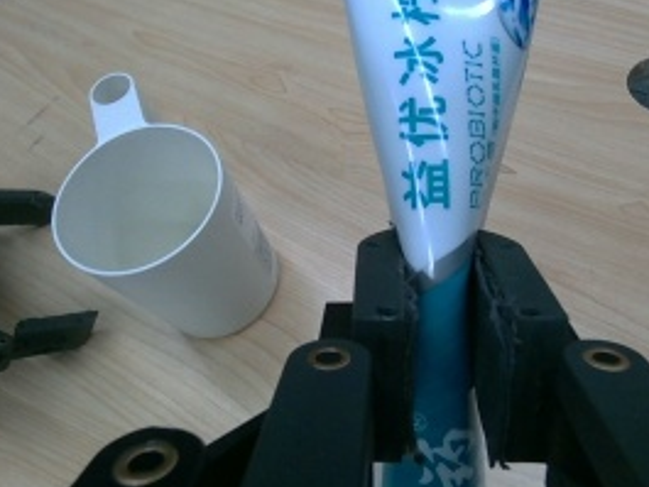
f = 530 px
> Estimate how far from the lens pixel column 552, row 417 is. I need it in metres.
0.072 m.
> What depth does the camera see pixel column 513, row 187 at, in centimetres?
30.6 cm.
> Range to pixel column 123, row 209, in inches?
10.9 in.
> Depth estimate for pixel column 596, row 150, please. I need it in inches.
12.0 in.
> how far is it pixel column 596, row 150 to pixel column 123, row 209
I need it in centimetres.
26.7 cm.
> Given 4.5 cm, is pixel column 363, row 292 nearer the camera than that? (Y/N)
N.
